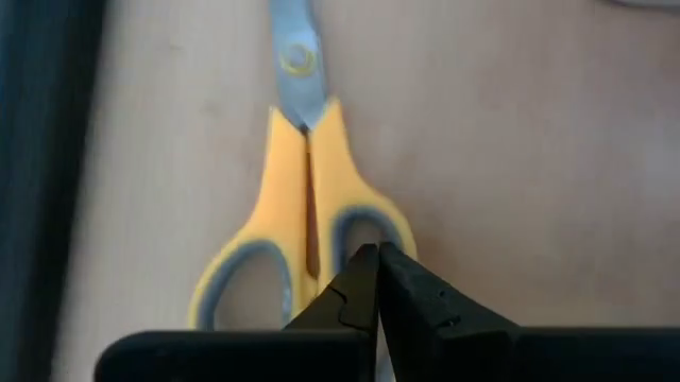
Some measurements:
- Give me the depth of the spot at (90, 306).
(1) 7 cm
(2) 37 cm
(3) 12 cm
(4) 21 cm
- 3
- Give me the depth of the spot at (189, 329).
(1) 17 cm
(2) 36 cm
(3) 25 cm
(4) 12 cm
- 4
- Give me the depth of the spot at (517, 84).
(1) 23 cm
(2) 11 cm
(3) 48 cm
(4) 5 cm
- 2
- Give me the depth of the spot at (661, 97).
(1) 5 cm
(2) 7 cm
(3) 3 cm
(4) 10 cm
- 4
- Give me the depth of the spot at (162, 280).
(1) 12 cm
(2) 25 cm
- 1
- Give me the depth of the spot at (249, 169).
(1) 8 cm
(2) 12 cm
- 2
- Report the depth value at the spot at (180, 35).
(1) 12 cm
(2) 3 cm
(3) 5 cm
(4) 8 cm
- 1
